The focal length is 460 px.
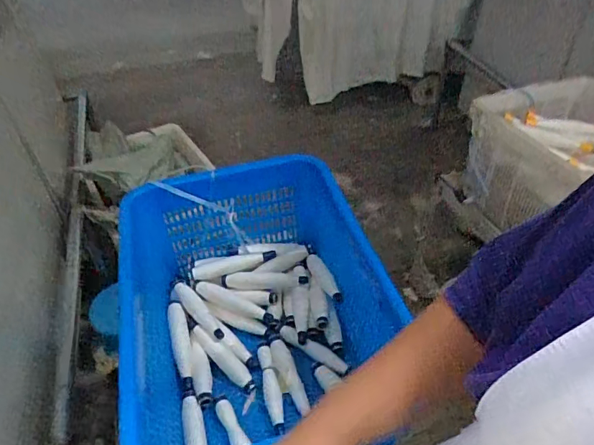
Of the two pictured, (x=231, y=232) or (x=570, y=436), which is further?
(x=231, y=232)

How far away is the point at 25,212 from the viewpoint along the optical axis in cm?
139.4

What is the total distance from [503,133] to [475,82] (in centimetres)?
148.3

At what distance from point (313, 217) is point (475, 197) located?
44.0cm

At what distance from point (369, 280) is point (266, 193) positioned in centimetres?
29.6

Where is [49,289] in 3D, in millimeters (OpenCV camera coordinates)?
(-724, 197, 1360)

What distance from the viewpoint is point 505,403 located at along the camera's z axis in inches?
9.49

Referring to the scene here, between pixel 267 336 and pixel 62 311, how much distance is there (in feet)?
2.46

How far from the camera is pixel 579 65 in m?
1.24

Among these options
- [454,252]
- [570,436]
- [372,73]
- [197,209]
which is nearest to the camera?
[570,436]

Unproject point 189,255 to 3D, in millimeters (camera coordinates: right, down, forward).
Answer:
(-253, 77, 1090)

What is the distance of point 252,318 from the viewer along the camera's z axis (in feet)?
3.31

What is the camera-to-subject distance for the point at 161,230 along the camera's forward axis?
1025 millimetres

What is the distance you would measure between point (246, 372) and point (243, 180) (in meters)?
0.40

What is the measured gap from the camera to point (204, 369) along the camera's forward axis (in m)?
0.93

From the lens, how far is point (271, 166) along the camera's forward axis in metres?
0.97

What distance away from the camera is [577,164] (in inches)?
39.88

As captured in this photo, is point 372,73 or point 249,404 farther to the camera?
point 372,73

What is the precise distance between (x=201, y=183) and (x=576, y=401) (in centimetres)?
83.1

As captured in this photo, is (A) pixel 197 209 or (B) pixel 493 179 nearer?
(A) pixel 197 209

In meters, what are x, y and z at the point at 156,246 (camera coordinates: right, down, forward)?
(-0.320, 0.055, 1.049)

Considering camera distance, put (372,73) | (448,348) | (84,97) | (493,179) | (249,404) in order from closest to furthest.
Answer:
(448,348) < (249,404) < (493,179) < (84,97) < (372,73)

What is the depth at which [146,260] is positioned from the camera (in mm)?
1061
